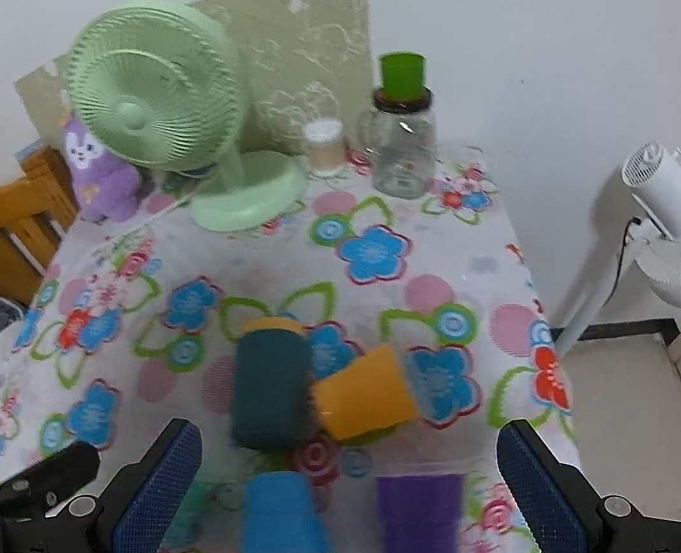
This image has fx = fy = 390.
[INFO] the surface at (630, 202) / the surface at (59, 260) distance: 111 cm
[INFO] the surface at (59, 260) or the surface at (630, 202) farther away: the surface at (630, 202)
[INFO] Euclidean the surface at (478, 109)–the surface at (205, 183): 43 cm
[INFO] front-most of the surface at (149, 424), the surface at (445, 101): the surface at (149, 424)
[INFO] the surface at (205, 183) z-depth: 54 cm
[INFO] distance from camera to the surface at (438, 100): 55 cm
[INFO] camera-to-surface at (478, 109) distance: 55 cm
